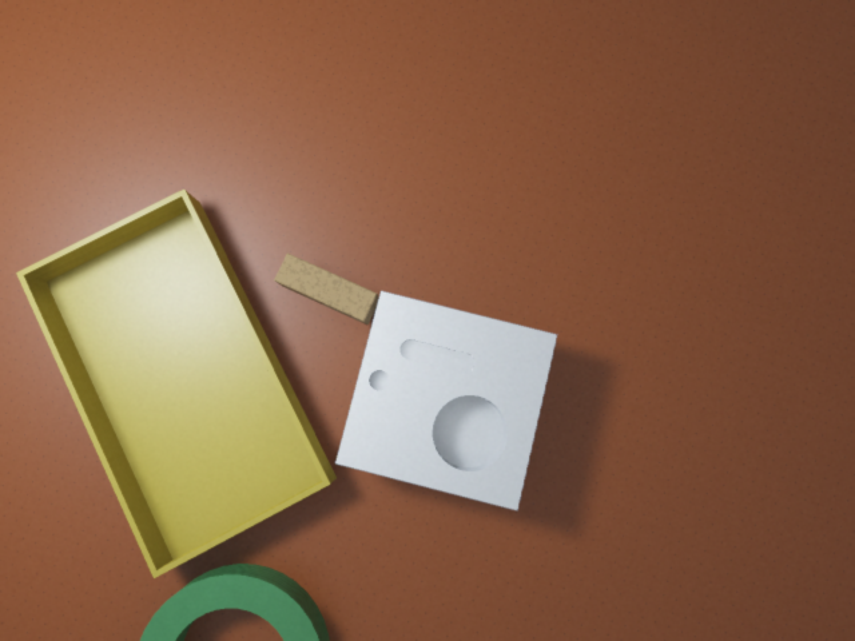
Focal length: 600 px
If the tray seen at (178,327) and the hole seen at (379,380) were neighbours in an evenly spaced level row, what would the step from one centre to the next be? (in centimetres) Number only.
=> 13.3
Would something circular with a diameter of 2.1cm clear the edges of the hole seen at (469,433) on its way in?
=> Yes
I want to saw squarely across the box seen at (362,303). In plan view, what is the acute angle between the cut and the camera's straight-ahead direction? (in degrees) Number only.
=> 25
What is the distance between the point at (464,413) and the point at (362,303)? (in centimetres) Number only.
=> 9.4
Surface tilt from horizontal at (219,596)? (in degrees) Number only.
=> 0
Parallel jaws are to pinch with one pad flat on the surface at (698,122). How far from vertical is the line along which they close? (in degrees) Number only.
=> 0
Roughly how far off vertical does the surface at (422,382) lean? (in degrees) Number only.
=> 90
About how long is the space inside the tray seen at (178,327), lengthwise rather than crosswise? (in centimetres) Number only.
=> 20.5
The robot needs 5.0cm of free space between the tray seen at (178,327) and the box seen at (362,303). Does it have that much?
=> No
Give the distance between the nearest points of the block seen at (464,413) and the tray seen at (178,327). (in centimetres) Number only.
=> 1.2
